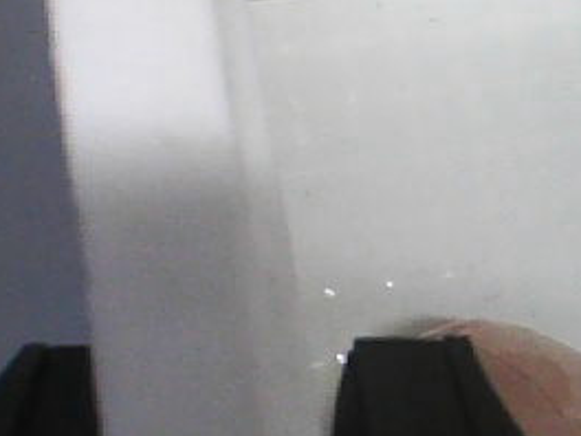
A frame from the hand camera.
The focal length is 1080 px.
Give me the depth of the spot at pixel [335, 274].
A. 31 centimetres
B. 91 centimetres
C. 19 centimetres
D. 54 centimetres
A
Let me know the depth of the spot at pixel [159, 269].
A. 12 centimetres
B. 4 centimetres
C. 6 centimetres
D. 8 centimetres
D
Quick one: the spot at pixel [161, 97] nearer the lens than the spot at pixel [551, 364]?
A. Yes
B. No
A
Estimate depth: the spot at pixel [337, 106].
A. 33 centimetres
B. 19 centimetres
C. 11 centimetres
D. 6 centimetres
A
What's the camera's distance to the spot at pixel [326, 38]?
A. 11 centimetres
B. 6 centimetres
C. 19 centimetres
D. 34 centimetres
D
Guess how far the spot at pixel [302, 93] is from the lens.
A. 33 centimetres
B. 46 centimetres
A
